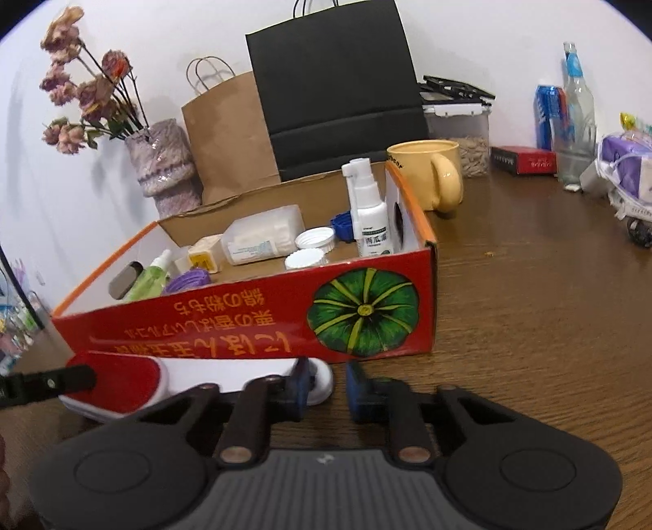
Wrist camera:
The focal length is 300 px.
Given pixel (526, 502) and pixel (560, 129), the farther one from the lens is pixel (560, 129).
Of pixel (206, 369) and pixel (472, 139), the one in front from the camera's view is pixel (206, 369).
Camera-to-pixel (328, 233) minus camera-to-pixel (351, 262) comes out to 17.3 centimeters.
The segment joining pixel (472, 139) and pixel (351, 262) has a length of 41.4 centimeters.
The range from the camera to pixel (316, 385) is 15.8 centimeters.
